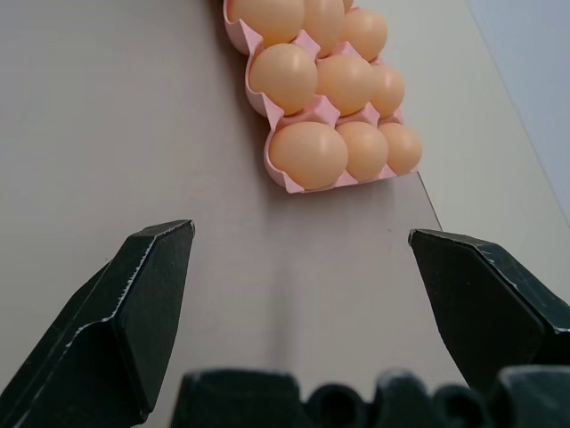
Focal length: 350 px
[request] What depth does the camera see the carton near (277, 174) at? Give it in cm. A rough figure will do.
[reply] From the lens, the carton near (277, 174) is about 20cm away.
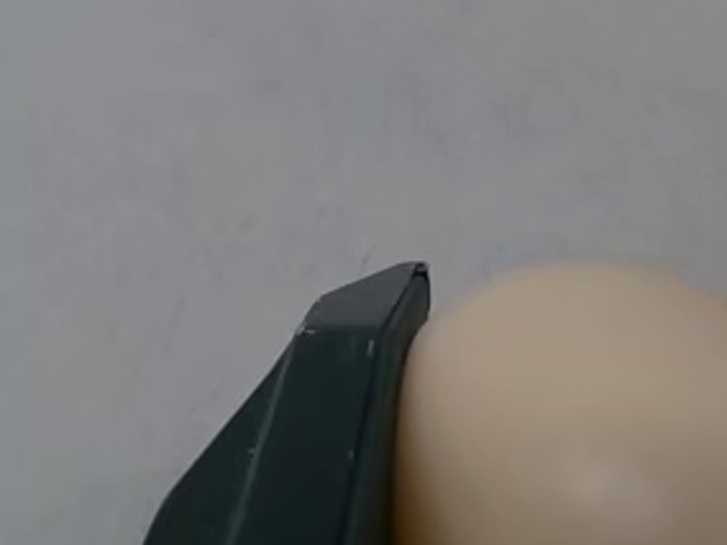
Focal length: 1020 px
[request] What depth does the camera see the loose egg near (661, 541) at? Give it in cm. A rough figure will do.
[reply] From the lens, the loose egg near (661, 541) is about 6cm away.
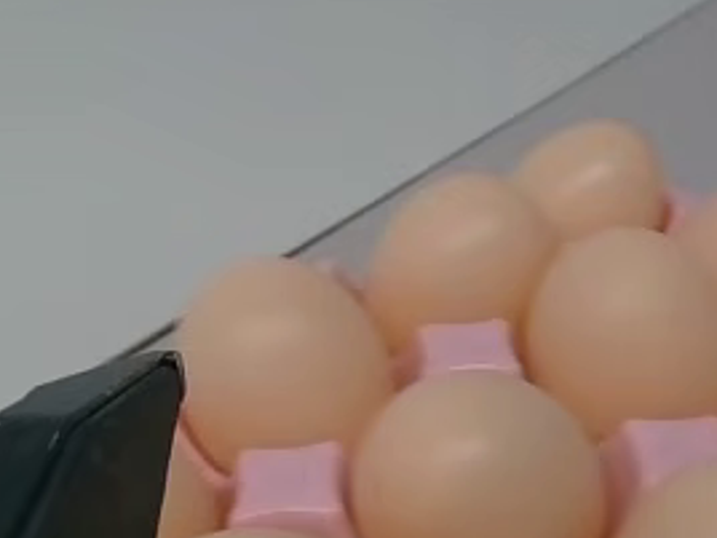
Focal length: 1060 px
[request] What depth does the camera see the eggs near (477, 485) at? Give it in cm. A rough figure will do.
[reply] From the lens, the eggs near (477, 485) is about 15cm away.
